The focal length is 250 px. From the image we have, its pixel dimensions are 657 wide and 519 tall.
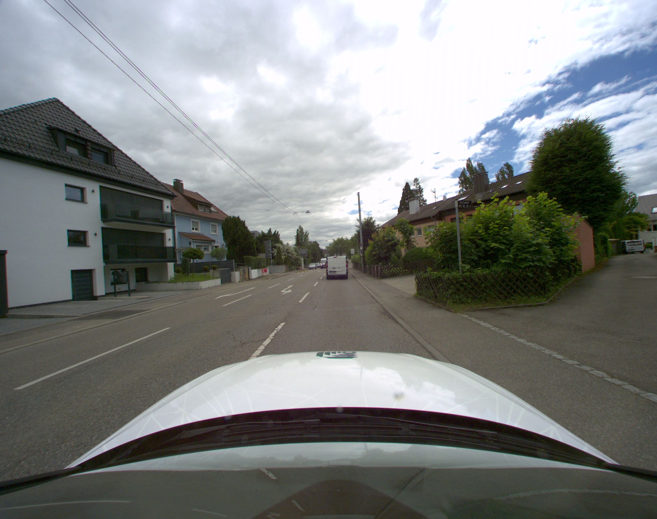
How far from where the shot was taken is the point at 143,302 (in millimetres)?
11665

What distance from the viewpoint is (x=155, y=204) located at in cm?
1929

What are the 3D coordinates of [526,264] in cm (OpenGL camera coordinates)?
(536, -19, -681)

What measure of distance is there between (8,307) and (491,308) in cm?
1767

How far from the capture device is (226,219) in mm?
29463

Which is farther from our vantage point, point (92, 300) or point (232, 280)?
point (232, 280)

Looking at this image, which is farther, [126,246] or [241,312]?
[126,246]

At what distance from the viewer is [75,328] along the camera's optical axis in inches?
279

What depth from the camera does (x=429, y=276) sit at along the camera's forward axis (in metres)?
7.97

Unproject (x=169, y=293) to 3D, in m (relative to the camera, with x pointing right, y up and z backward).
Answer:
(-10.17, -2.19, -15.26)

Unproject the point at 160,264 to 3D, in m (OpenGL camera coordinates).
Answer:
(-14.03, -0.51, -19.96)

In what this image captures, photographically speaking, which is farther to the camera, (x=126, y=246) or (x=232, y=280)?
(x=232, y=280)

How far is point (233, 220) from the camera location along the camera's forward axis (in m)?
29.1

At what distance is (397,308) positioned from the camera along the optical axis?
7.53 metres

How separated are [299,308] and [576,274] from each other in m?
11.5

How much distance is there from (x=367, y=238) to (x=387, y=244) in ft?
18.7

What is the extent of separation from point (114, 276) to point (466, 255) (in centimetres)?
1863

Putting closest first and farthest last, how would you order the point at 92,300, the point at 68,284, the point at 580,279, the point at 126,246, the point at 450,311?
the point at 450,311
the point at 580,279
the point at 68,284
the point at 92,300
the point at 126,246

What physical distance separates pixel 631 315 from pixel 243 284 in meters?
20.4

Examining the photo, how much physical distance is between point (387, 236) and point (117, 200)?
19.7m

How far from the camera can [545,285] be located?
6765 millimetres

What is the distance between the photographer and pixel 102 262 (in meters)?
15.4

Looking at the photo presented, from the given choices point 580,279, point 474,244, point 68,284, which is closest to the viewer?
point 474,244
